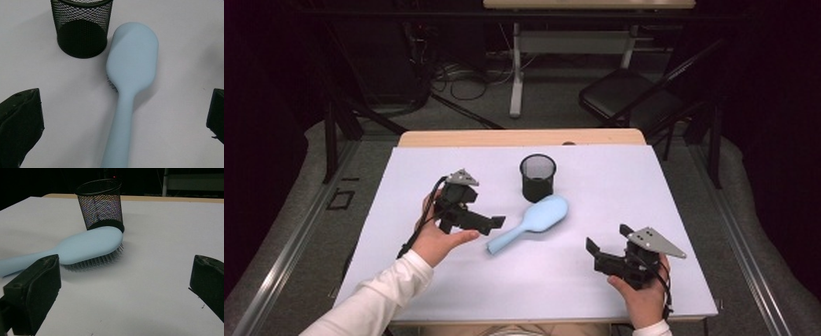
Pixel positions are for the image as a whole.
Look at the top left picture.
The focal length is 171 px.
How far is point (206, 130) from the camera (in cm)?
25.2
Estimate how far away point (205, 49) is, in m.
0.331
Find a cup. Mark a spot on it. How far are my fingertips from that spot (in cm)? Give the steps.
Where the fingertips would meet: pixel (129, 97), depth ≈ 11.2 cm
Cup: pixel (82, 27), depth ≈ 21.9 cm
Ahead = object depth - fingertip depth = 21.9 - 11.2 = 10.7 cm
Right of the fingertips ≈ -5.1 cm
Down from the fingertips ≈ -8.9 cm
Straight-line distance = sqrt(ahead^2 + right^2 + down^2) = sqrt(10.7^2 + (-5.1)^2 + (-8.9)^2) = 14.8 cm
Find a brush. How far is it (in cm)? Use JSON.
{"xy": [132, 59], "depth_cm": 23.5}
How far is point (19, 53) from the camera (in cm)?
25.9
